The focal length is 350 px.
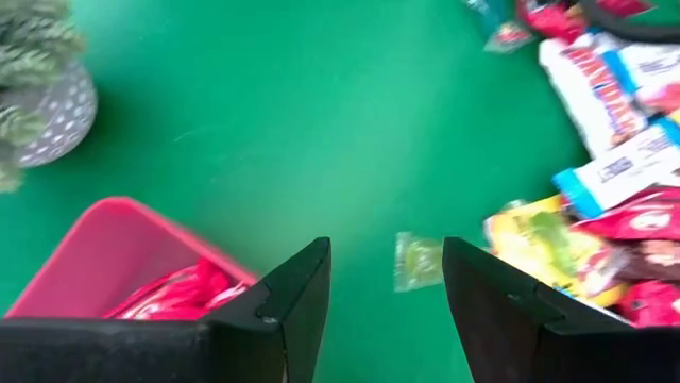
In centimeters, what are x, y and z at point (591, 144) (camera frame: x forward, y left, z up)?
(22.9, -16.7, 3.4)

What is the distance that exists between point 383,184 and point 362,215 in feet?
0.084

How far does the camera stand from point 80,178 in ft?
0.806

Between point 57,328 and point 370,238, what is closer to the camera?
point 57,328

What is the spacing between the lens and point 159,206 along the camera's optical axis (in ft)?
0.787

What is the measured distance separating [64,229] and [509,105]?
0.328 metres

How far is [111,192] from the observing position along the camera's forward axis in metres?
0.243

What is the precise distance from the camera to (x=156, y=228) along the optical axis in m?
0.227

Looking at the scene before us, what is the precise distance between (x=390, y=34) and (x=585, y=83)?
14.1 centimetres

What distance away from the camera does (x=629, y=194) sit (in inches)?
8.24

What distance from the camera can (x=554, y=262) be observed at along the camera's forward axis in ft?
0.694

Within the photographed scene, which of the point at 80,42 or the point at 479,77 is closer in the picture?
the point at 80,42

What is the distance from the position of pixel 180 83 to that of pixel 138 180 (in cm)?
7.9

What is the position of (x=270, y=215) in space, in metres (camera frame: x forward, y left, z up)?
(0.237, 0.050, -0.014)

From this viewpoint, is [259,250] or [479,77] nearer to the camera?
[259,250]

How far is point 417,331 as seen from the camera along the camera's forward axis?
0.719 ft

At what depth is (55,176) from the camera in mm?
246

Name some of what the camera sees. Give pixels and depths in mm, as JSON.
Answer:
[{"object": "pink basket", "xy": [101, 250], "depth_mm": 192}]
